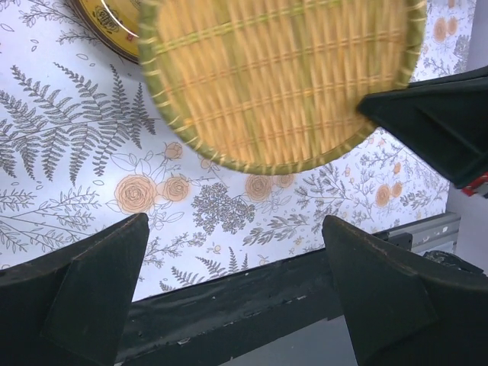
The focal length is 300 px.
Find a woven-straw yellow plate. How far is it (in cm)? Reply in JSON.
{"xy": [258, 81], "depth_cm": 20.5}
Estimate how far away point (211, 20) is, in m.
0.181
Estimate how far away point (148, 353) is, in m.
0.329
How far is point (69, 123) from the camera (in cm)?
25.4
